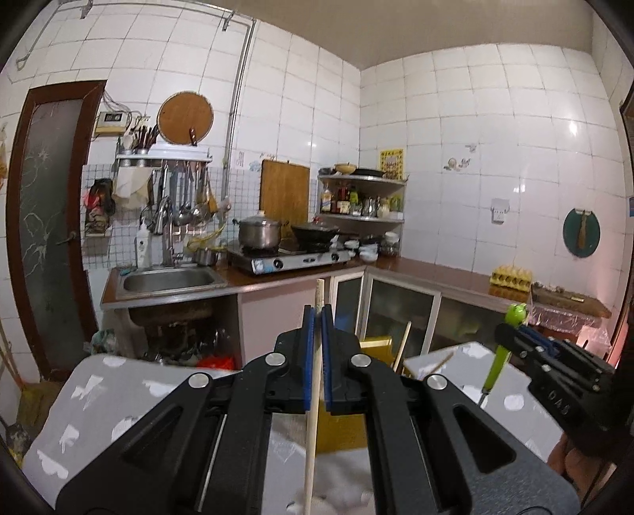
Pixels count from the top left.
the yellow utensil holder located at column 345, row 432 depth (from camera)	0.28 metres.
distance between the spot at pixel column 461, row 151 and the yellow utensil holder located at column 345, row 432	1.97 metres.
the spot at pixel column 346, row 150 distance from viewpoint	2.17 metres.
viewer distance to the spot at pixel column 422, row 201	1.86 metres.
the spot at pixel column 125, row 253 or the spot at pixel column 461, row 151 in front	The spot at pixel column 125, row 253.
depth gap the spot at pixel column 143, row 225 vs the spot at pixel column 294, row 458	0.85 metres.
